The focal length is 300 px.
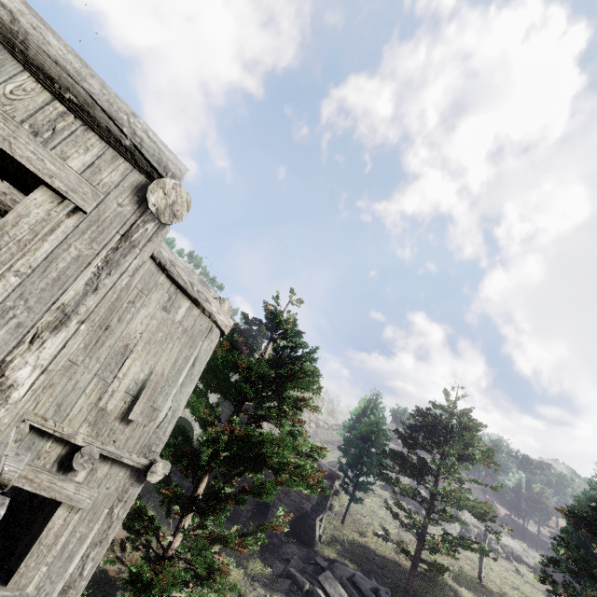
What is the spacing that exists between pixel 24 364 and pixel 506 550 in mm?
59719

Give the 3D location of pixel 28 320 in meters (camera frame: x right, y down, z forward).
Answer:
(-1.96, 0.16, 2.17)

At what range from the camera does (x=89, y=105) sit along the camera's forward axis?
8.19 ft

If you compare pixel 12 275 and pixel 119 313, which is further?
pixel 119 313

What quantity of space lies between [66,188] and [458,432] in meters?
18.8

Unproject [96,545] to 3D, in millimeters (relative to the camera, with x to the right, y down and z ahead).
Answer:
(-2875, 3513, 4250)

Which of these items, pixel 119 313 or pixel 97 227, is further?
pixel 119 313

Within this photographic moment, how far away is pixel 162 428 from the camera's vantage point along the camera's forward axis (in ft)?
16.1

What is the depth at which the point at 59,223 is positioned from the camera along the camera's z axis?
235 centimetres

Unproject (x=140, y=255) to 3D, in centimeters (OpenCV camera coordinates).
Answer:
(-147, -40, 277)

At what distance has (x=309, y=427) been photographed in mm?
24000

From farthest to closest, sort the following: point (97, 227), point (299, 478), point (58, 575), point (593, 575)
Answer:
1. point (593, 575)
2. point (299, 478)
3. point (58, 575)
4. point (97, 227)

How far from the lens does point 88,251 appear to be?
246 centimetres

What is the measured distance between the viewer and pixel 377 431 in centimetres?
2483

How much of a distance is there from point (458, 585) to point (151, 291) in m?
30.2

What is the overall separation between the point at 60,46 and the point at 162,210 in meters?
1.41

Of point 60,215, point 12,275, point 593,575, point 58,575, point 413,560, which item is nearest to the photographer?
point 12,275

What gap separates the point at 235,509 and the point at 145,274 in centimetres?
1900

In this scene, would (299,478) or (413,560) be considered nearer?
(299,478)

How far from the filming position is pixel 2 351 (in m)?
2.06

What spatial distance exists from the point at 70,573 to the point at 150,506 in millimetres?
13836

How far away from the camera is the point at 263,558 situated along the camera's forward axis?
1474 centimetres

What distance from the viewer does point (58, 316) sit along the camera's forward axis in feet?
7.42
